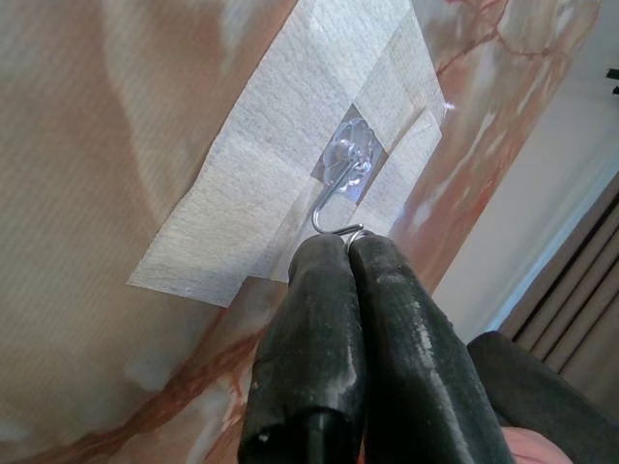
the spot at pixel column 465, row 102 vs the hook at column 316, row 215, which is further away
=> The farther one is the spot at pixel column 465, row 102.
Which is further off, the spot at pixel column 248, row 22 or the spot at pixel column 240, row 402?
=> The spot at pixel column 240, row 402 is the more distant one.
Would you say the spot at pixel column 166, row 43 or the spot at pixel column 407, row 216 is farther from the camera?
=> The farther one is the spot at pixel column 407, row 216.
